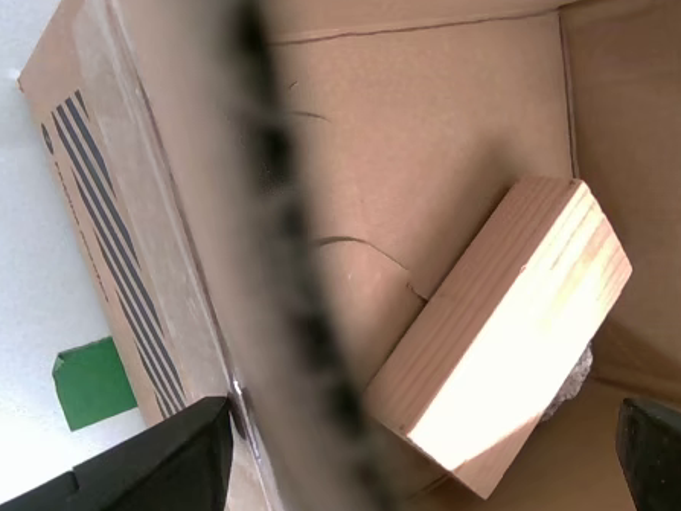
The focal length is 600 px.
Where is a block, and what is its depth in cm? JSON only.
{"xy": [466, 386], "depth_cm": 22.7}
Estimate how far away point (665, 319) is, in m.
0.292
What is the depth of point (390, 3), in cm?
17.9
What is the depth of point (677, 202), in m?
0.265
